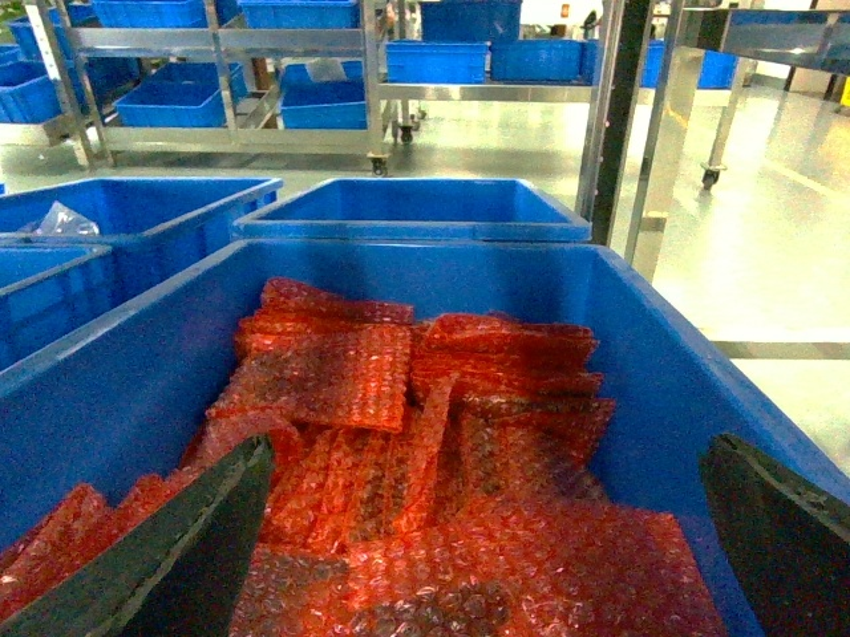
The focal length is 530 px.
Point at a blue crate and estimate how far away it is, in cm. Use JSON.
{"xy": [343, 209], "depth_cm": 92.1}
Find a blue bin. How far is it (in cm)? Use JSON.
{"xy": [187, 232], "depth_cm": 62.1}
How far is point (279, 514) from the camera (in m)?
0.269
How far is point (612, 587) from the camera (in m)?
0.212
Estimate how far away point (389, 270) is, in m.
0.512
